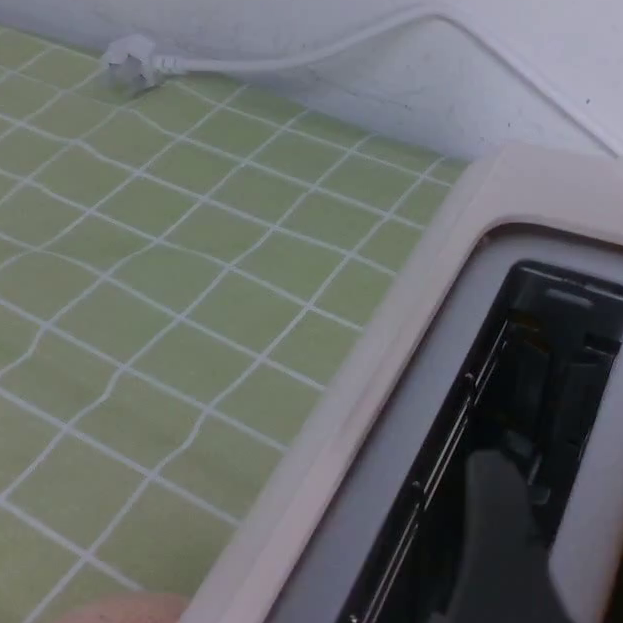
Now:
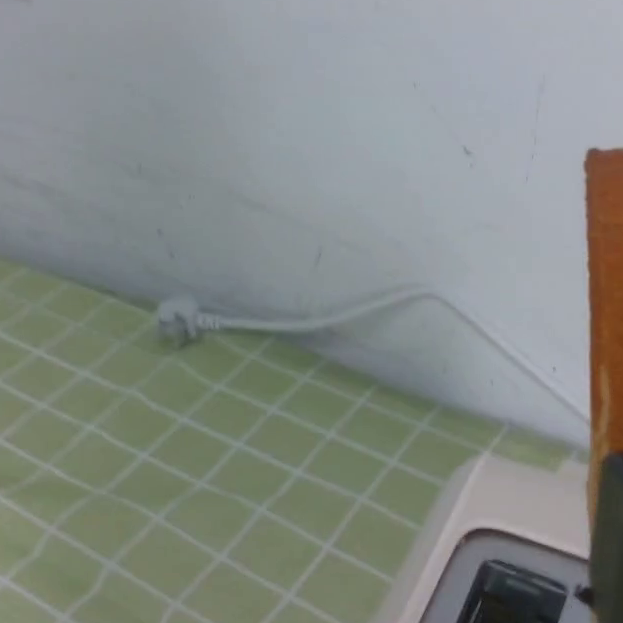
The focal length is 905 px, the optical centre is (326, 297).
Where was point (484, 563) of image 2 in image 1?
[515, 267]
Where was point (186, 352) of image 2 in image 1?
[142, 101]
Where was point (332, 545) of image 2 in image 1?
[313, 304]
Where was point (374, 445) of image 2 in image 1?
[365, 199]
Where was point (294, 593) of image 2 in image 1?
[267, 355]
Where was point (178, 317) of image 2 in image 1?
[131, 58]
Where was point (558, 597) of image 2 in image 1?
[622, 308]
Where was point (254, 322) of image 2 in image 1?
[223, 66]
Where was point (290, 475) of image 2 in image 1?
[265, 230]
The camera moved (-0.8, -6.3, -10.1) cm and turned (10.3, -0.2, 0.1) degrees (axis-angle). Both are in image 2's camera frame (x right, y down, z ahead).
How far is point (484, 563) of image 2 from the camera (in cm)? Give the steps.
In image 1: (515, 267)
Lens distortion: small
Corrected for the turn = (515, 267) rotated by (-10.3, 0.2, -0.1) degrees = (520, 430)
Shift in y = 430 - 563 = -133 px
Pixels from centre = 430 - 297 = 133 px
Depth = (focal length * move down - pixels from centre * move ahead) / shift = (905 * (-6.3) - 133 * (-10.1)) / (-133) = (-5701.5 - (-1343.3)) / (-133) = -4358.2 / (-133) = 32.8 cm
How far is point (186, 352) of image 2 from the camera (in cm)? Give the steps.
In image 1: (142, 101)
Lens distortion: small
Corrected for the turn = (142, 101) rotated by (-10.3, 0.2, -0.1) degrees = (149, 267)
Shift in y = 267 - 352 = -85 px
Pixels from centre = 267 - 297 = -30 px
Depth = (focal length * move down - pixels from centre * move ahead) / shift = (905 * (-6.3) - (-30) * (-10.1)) / (-85) = (-5701.5 - 303) / (-85) = -6004.5 / (-85) = 70.6 cm
